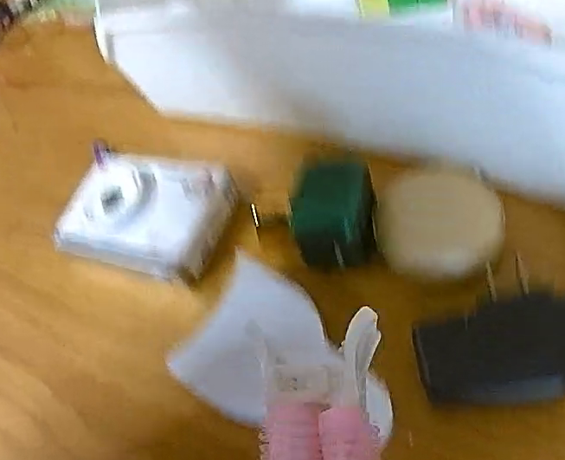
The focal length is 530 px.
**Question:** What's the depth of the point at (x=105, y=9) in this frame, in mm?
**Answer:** I'd say 288 mm.

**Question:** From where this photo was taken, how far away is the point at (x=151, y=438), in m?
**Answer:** Estimated at 0.213 m.

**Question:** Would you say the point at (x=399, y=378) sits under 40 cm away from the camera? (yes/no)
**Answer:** Yes

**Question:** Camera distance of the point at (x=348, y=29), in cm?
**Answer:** It's 19.0 cm away.

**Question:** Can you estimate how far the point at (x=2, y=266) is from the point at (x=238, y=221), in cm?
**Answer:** They're about 16.6 cm apart.

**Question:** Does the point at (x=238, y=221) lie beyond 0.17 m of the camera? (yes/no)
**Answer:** Yes

